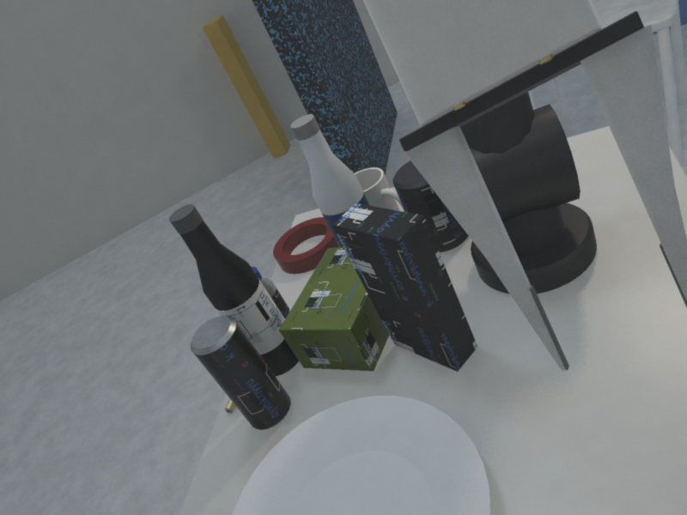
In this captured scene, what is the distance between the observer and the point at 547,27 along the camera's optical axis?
0.195 metres

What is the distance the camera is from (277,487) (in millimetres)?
561

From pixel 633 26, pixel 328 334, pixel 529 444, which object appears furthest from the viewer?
pixel 328 334

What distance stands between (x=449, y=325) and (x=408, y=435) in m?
0.112

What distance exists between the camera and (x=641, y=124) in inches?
7.94

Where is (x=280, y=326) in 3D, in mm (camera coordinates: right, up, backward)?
(-75, -82, -686)

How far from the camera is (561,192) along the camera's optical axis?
0.578 m

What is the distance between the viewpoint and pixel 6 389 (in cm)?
237.4

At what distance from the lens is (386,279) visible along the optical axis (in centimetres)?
56.8

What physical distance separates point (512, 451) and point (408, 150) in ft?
1.170

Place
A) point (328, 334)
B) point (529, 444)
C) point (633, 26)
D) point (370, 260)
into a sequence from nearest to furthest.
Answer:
1. point (633, 26)
2. point (529, 444)
3. point (370, 260)
4. point (328, 334)

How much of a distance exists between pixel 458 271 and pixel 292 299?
0.241 metres

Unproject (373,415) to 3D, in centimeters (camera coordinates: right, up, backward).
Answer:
(3.0, -15.7, -57.6)

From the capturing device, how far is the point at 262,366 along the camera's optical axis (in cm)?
61.6

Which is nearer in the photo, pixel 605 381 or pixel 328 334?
pixel 605 381

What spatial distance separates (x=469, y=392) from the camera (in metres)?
0.570

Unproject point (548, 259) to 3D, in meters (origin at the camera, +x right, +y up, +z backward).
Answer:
(0.218, -0.002, -0.618)

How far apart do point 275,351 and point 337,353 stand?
0.084m

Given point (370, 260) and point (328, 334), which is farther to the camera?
point (328, 334)

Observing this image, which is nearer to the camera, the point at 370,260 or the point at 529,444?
the point at 529,444

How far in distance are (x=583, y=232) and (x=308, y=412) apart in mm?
358

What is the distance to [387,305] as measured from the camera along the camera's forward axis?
60.7 cm

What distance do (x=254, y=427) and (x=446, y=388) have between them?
0.721 ft
